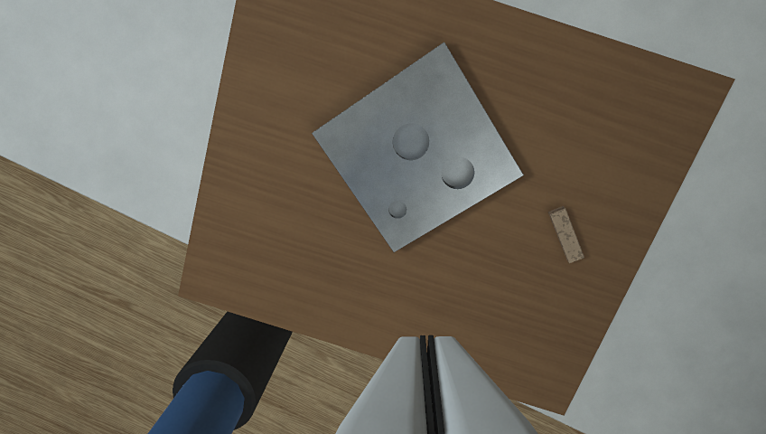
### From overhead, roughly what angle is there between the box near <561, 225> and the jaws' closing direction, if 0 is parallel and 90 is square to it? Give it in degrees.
65

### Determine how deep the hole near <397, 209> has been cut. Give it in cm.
0.5

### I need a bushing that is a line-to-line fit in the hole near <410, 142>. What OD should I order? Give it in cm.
3.2

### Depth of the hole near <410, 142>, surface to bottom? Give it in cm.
0.6

